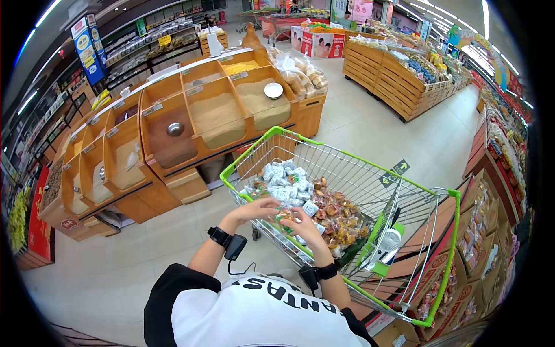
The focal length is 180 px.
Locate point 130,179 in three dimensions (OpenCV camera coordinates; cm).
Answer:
(-103.1, 11.0, 102.3)

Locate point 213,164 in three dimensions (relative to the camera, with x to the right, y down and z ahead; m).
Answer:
(-0.505, -0.007, 1.587)

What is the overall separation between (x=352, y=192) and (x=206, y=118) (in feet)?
3.57

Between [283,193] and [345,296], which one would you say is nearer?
[345,296]

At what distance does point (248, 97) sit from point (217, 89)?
0.911 feet

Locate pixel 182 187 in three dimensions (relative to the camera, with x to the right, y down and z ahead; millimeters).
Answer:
(-701, 185, 1321)

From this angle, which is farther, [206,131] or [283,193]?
[206,131]

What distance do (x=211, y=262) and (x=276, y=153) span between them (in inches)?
60.77

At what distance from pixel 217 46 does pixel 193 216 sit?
1.61 meters

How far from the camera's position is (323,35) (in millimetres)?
2763

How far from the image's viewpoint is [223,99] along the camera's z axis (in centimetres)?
129.7

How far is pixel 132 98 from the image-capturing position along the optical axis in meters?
1.21

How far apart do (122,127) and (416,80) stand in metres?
3.16

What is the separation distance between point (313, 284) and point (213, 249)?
26.1cm

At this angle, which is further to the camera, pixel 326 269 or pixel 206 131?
pixel 206 131

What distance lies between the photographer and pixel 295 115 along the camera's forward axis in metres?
1.34

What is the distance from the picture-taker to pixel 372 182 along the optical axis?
738mm

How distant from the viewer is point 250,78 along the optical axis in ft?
4.48

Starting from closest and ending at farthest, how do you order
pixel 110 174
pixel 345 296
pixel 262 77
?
pixel 345 296, pixel 110 174, pixel 262 77

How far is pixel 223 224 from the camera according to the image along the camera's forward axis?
418mm

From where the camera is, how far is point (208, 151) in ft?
4.01

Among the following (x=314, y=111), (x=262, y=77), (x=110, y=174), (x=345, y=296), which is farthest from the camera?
(x=314, y=111)

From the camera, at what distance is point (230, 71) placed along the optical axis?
1.42 meters
